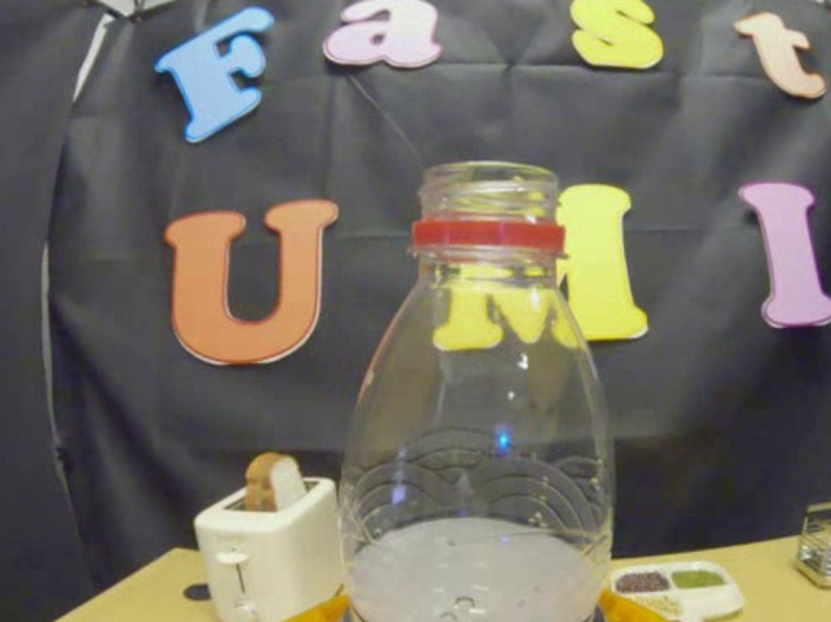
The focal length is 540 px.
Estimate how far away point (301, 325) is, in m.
0.817
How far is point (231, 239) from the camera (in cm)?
82.3
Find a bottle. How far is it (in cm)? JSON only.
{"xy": [474, 492], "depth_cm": 9.5}
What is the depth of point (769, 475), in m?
0.807
